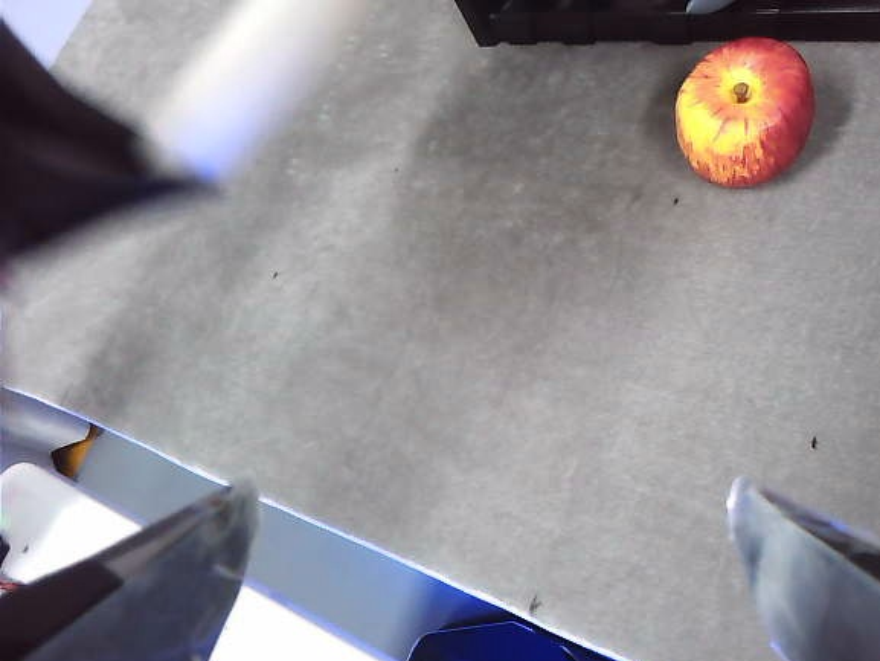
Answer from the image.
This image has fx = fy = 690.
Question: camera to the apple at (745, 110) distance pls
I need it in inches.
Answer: 13.7 inches

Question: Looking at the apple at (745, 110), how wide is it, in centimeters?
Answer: 6.9 centimeters

